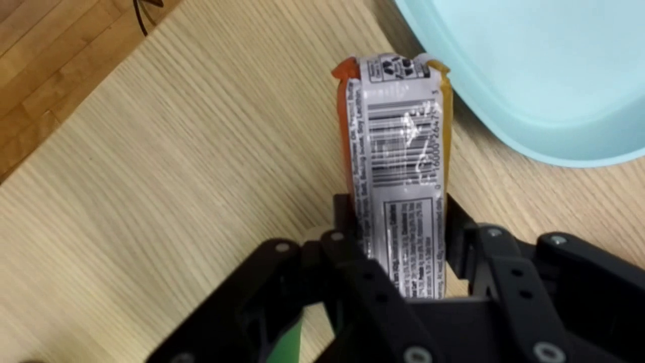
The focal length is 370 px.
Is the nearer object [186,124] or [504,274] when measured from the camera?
[504,274]

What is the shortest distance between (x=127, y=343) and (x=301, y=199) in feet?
0.568

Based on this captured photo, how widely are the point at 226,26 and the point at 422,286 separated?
6.73 inches

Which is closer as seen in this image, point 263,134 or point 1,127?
point 263,134

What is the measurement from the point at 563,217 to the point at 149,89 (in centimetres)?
25.7

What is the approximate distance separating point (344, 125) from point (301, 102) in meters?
0.079

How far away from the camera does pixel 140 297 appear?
25.8 cm

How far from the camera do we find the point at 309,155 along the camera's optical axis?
222mm

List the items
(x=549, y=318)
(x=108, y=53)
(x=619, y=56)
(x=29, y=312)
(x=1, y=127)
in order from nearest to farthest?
(x=549, y=318)
(x=619, y=56)
(x=29, y=312)
(x=108, y=53)
(x=1, y=127)

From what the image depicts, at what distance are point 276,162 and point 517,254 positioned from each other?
0.489 ft

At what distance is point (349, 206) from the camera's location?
15.9 cm

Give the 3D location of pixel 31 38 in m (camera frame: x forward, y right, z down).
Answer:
(0.968, -0.773, -0.365)

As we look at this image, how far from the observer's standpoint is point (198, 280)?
250 mm

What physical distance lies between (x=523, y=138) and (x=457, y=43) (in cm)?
6.1

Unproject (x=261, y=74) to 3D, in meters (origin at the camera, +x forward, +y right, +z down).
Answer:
(0.212, -0.037, -0.059)

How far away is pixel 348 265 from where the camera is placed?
0.101m

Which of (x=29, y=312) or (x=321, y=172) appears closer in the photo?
(x=321, y=172)

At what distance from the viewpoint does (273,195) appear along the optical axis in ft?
0.755

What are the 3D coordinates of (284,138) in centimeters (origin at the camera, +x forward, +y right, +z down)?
(22.0, -2.5, -2.3)

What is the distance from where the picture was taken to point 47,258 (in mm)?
257

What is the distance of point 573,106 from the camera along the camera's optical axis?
0.199 metres

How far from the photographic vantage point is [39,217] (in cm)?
24.9

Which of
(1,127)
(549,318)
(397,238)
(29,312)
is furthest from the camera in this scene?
(1,127)
